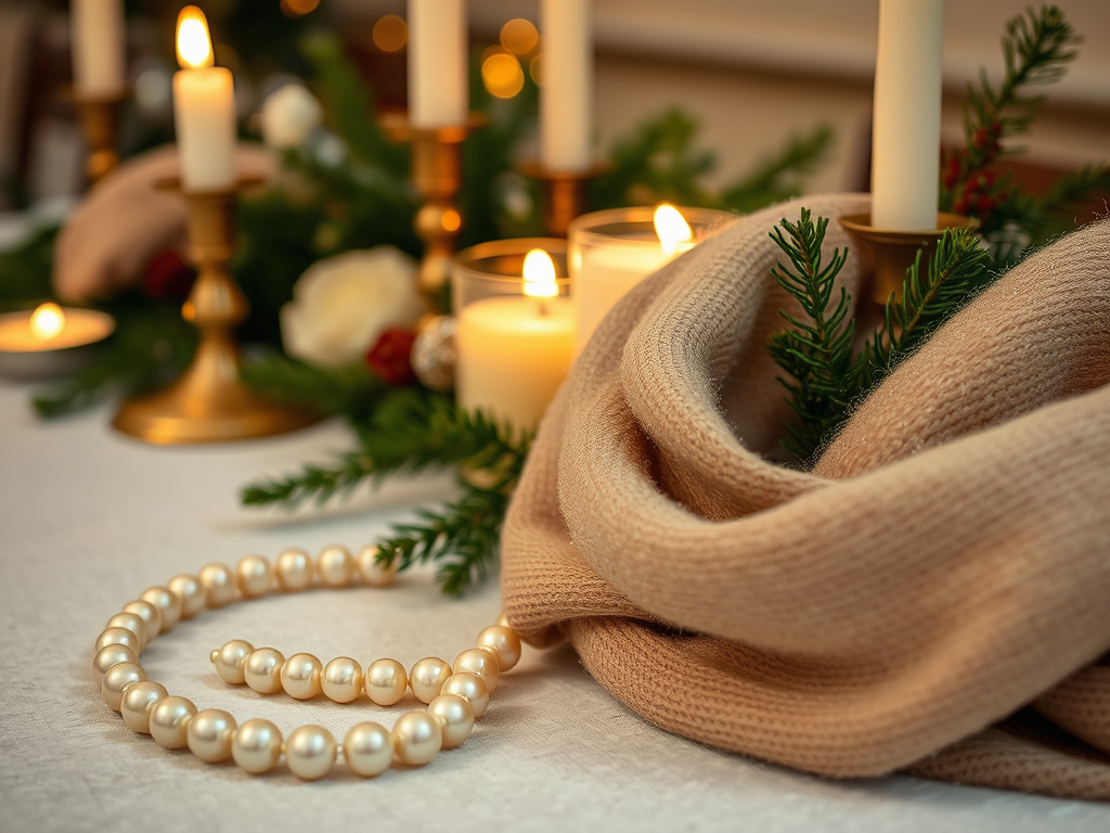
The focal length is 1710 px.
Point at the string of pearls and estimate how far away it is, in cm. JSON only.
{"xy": [295, 677], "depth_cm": 52.8}
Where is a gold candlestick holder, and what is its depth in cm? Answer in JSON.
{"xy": [217, 348], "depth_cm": 75.9}
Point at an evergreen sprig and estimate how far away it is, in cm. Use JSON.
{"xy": [813, 335], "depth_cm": 53.0}
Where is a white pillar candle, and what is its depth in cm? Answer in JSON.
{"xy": [202, 107], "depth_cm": 73.1}
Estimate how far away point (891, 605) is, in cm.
46.5
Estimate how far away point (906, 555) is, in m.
0.46
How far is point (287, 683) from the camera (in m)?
0.53
